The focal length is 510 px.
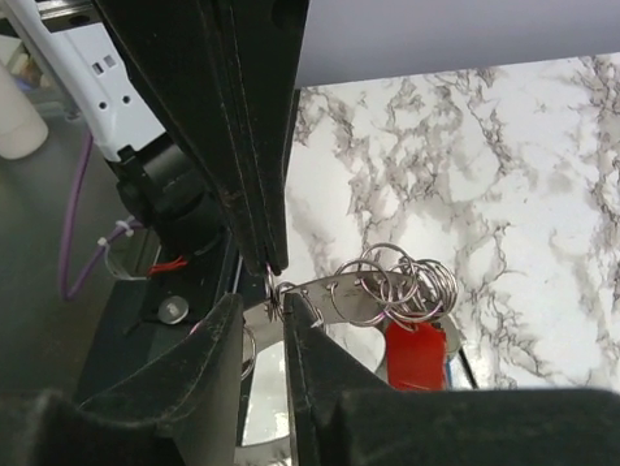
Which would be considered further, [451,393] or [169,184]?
[169,184]

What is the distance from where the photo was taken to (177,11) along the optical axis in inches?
3.73

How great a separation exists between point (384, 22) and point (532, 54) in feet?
0.619

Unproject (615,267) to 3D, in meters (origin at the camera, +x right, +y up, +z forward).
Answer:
(0.251, -0.028, 0.429)

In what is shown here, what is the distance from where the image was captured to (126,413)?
67 millimetres

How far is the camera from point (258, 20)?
0.336 ft

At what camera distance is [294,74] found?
11.5 cm

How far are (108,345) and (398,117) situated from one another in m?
0.399

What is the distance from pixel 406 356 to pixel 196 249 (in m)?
0.338

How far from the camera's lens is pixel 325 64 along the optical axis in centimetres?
68.4

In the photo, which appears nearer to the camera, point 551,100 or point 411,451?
point 411,451

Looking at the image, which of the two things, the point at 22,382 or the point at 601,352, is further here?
the point at 22,382

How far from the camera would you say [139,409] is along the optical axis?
6.9 cm

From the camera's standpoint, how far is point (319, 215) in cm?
52.7

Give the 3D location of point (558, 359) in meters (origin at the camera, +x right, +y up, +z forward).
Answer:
(0.186, -0.095, 0.390)

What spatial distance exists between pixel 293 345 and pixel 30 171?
0.686 meters

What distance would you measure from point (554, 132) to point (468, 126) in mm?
85

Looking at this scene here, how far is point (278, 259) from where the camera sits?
151 millimetres

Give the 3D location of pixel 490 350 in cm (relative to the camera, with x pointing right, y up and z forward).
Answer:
(14.0, -9.2, 40.3)

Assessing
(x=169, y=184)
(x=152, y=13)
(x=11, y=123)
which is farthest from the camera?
(x=11, y=123)

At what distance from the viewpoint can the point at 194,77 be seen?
10.7 centimetres

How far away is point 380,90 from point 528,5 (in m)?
0.192

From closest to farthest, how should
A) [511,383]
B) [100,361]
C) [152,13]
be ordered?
[152,13]
[511,383]
[100,361]
